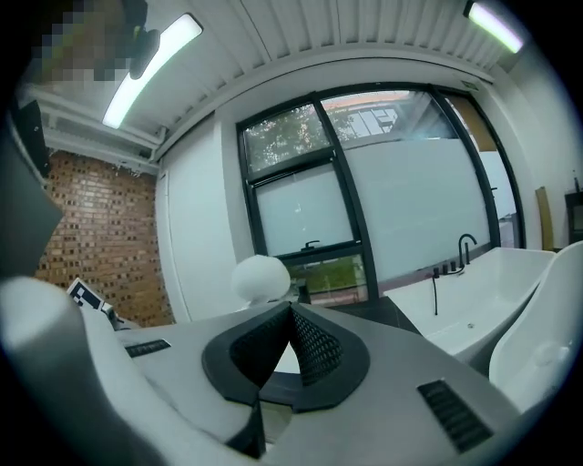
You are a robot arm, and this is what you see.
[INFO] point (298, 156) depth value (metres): 1.45
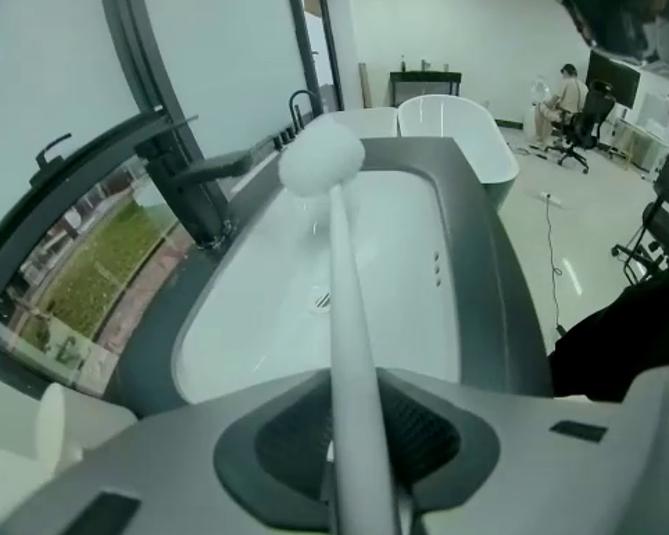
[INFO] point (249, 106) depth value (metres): 1.28
